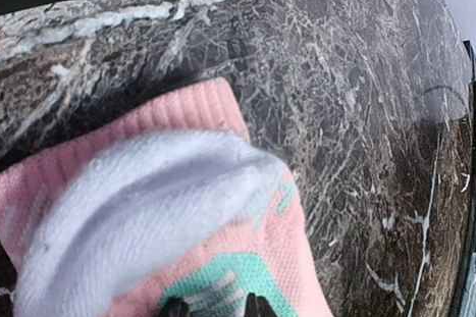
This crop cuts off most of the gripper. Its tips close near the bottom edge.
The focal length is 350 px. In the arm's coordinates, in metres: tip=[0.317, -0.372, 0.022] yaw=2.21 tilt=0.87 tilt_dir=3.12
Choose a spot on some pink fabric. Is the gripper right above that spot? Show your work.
Pink fabric: at (16, 197)
Where the gripper would land: (216, 309)
Offset right in the image ≈ -0.053 m
Offset up in the image ≈ 0.032 m
Image right, in the arm's axes = (cos(yaw), sin(yaw)) = (cos(2.21), sin(2.21)) = (-0.597, 0.803)
Image up, in the arm's axes = (-sin(yaw), cos(yaw)) = (-0.803, -0.597)
Move = offset right × image right + offset up × image up = -0.053 × (-0.597, 0.803) + 0.032 × (-0.803, -0.597) = (0.006, -0.062) m
New position = tip + move = (0.317, -0.372) + (0.006, -0.062) = (0.323, -0.434) m
Length of the move = √(0.006² + (-0.062)²) = 0.062 m
Lined up (within 0.02 m)? 0.062 ≥ 0.02, so no
